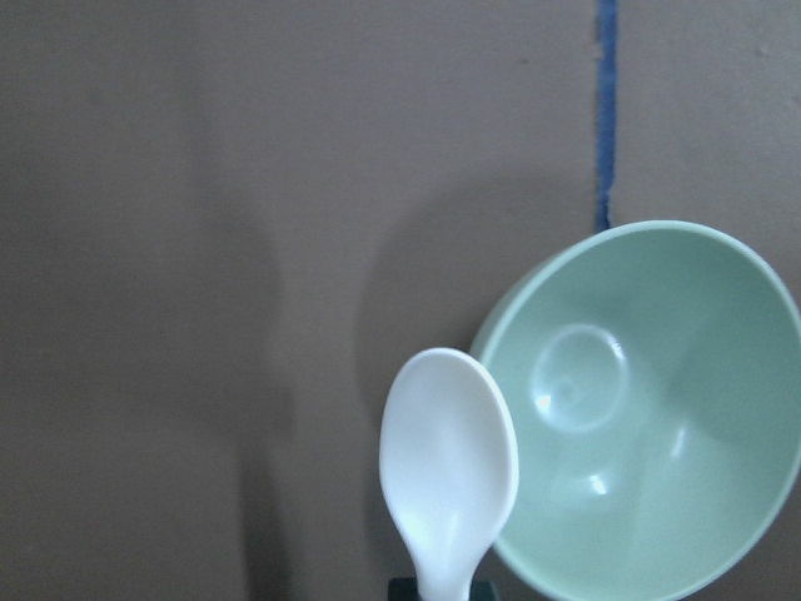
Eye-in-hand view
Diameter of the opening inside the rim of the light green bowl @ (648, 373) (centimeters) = 12.7
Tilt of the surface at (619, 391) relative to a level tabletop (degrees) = 8
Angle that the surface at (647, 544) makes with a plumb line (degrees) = 19
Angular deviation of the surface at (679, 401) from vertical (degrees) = 45
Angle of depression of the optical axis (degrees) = 77
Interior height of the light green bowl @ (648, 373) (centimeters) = 4.7
